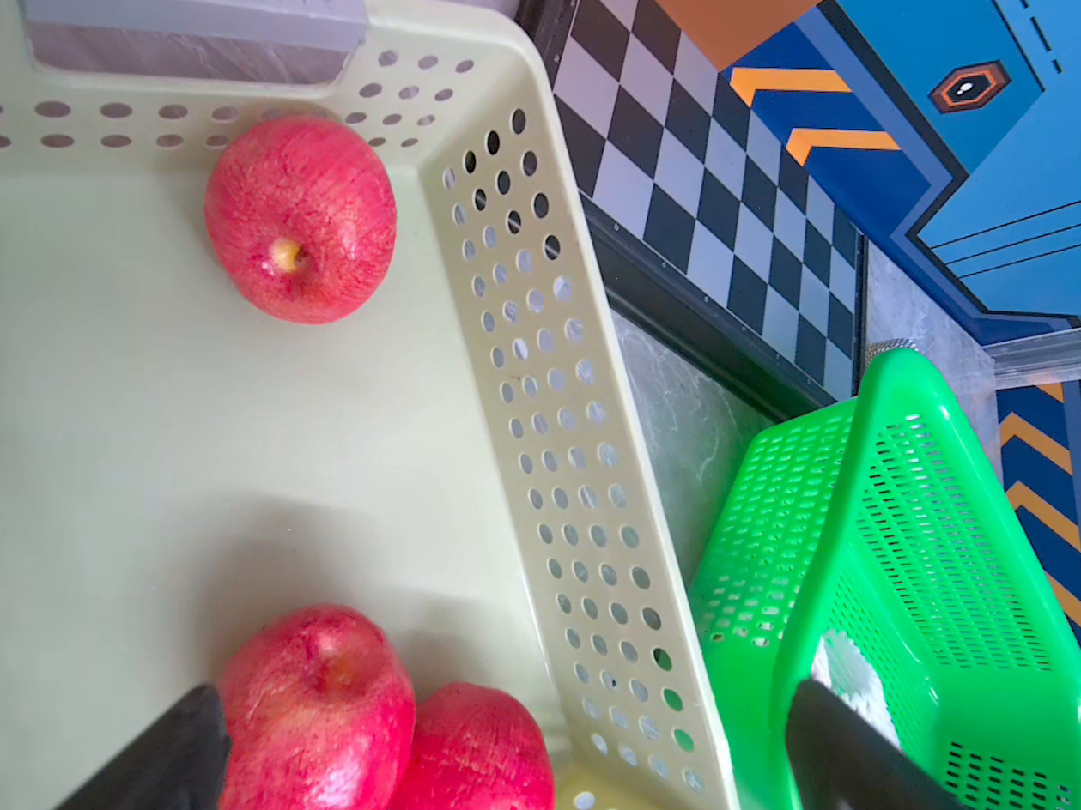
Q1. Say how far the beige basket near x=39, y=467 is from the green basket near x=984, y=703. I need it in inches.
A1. 24 inches

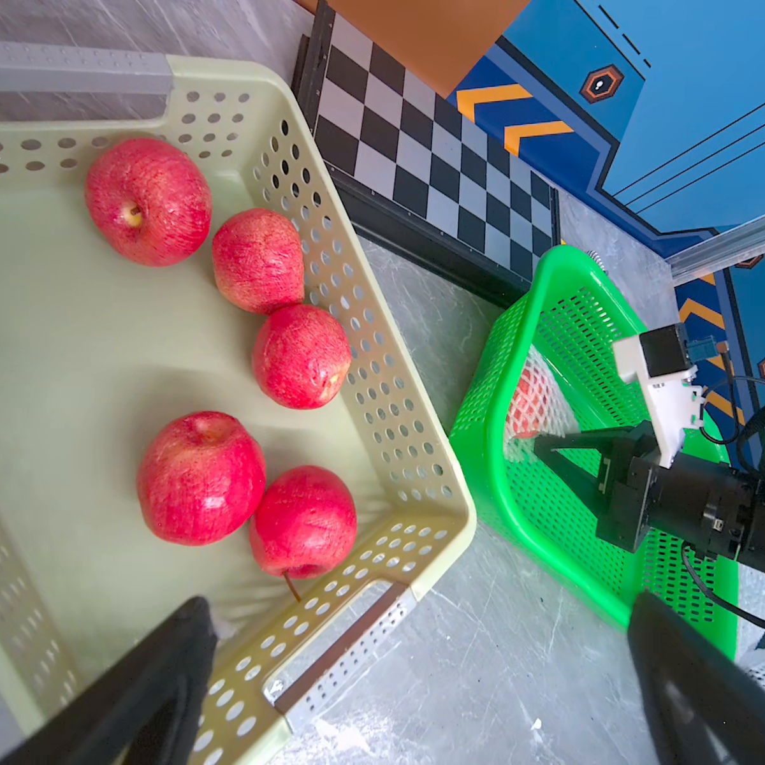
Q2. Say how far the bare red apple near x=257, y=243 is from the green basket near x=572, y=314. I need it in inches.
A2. 13 inches

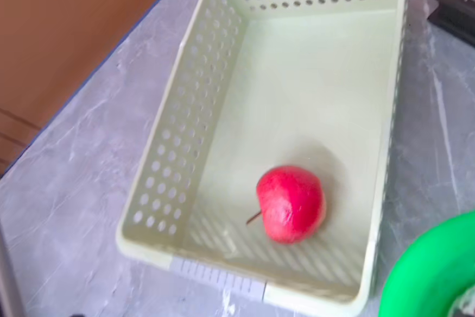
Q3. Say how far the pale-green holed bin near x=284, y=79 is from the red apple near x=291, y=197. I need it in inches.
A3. 6 inches

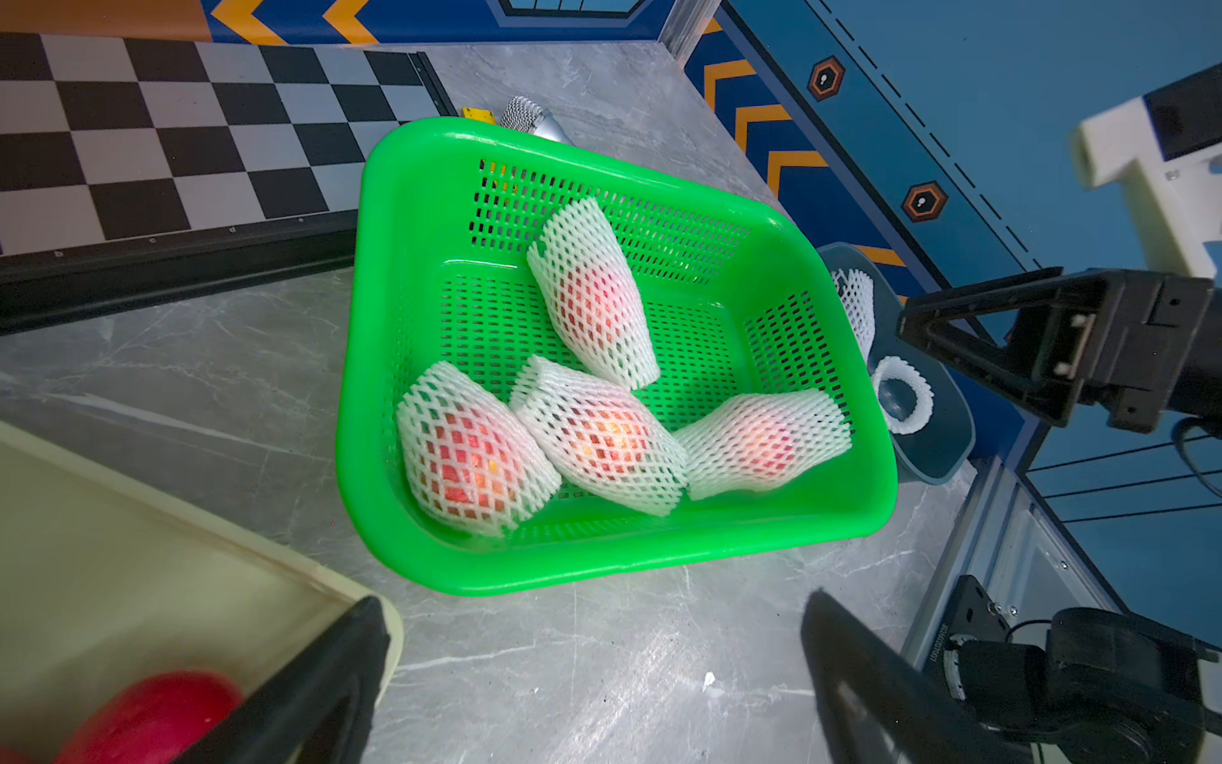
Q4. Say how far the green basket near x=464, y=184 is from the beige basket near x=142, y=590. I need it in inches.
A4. 11 inches

